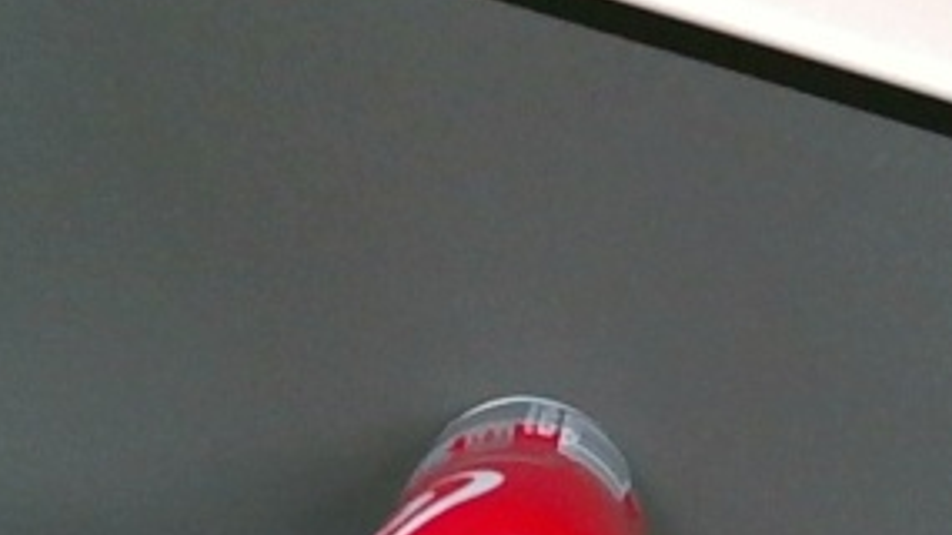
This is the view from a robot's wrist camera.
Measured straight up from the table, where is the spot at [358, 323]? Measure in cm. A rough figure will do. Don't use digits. Zero centimetres.
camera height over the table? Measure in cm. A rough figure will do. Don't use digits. Thirty centimetres.
